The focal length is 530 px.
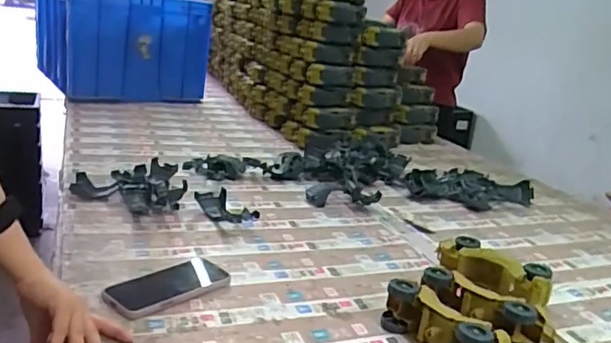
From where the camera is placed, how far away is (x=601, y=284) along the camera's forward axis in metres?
0.880

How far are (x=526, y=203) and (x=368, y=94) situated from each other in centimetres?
61.0

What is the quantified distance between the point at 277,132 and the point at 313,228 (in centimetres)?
73.1

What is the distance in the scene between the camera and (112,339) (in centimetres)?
59.9

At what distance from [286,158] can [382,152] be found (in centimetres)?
27.6

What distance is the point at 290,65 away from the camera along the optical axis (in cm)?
168.5

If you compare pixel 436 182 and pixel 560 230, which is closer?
pixel 560 230

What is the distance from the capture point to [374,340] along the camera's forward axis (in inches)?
25.92

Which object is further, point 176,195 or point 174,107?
point 174,107

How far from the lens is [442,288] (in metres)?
0.726

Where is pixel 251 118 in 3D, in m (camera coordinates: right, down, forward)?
(-0.188, -0.183, 1.852)

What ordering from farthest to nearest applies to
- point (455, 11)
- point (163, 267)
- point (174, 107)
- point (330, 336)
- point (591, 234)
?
point (455, 11) → point (174, 107) → point (591, 234) → point (163, 267) → point (330, 336)

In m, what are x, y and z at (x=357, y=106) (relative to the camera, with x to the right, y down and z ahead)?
(0.161, -0.204, 1.670)

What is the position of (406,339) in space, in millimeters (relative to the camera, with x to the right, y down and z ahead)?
(124, 207, 662)

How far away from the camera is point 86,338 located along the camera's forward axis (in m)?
0.571

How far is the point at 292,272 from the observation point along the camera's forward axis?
81.8cm

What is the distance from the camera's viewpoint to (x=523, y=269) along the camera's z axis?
767 millimetres

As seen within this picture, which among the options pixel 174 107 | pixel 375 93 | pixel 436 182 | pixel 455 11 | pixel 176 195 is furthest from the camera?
pixel 455 11

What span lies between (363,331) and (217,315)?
0.612ft

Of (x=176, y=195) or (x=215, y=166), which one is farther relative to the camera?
(x=215, y=166)

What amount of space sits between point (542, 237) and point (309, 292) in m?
0.566

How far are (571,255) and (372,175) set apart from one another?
48.3 cm

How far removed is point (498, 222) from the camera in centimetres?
114.4
